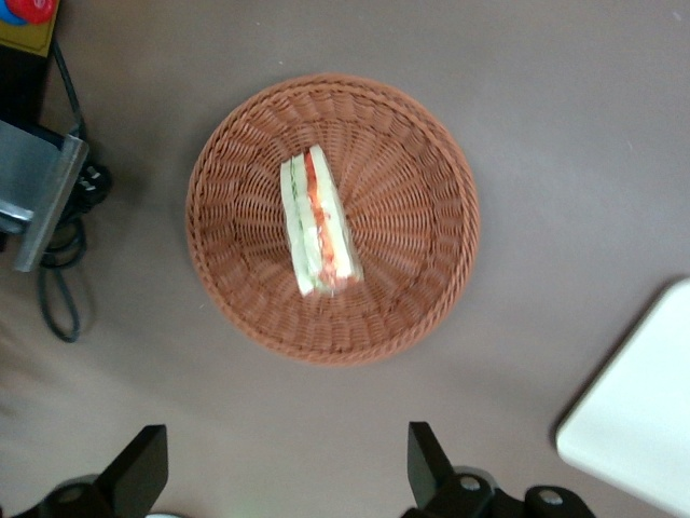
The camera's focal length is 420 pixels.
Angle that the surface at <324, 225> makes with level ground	40°
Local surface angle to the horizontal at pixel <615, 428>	1°
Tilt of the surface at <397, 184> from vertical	85°
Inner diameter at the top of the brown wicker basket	28 centimeters
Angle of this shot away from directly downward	15°
